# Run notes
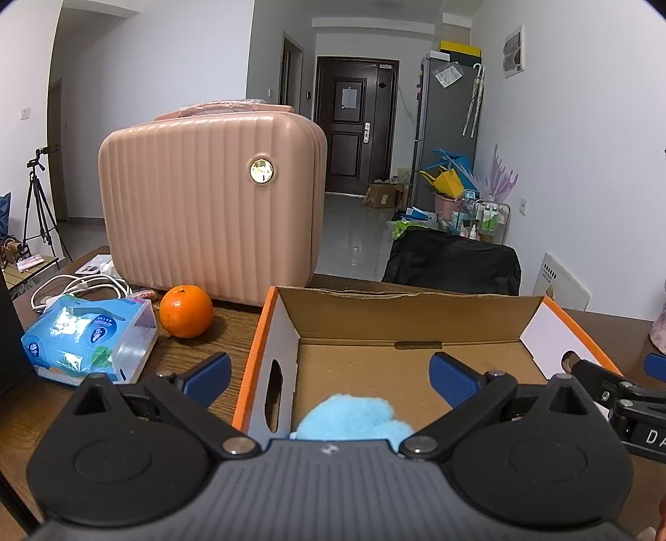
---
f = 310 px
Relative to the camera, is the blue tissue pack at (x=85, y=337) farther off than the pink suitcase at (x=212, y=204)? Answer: nope
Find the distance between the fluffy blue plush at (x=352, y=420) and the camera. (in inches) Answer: 7.9 in
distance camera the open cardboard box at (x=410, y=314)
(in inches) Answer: 12.7 in
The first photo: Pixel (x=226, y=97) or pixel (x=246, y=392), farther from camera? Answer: pixel (x=226, y=97)
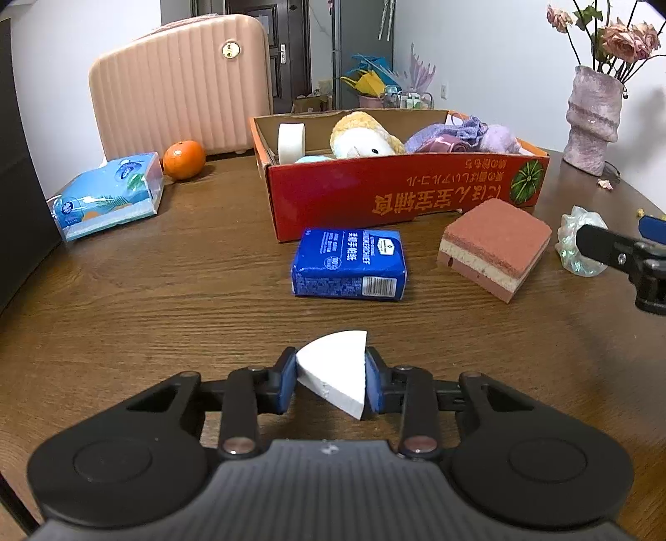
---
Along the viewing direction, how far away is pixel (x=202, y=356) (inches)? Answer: 7.0 in
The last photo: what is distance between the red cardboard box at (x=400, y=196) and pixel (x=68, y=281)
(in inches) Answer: 13.4 in
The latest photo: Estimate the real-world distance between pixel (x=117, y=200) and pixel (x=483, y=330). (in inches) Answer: 14.8 in
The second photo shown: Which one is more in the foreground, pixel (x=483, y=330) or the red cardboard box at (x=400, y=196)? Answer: pixel (x=483, y=330)
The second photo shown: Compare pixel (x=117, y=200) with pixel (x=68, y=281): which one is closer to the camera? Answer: pixel (x=68, y=281)
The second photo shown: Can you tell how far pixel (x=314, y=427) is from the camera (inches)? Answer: 5.7 in
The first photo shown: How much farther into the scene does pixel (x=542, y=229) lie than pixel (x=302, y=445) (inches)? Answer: 47.4 in
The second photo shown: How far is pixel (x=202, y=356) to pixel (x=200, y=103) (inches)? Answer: 15.6 in
